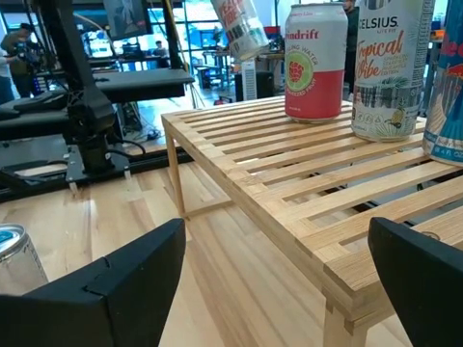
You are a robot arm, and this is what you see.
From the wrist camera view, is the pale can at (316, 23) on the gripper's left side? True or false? False.
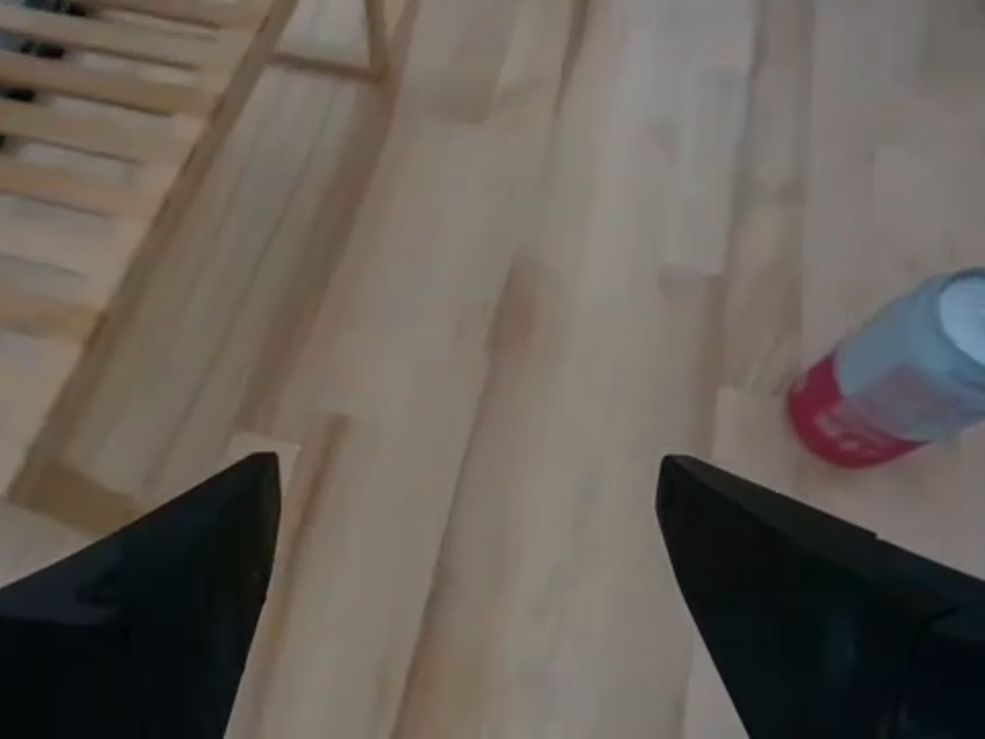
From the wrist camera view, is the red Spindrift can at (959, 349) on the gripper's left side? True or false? False.
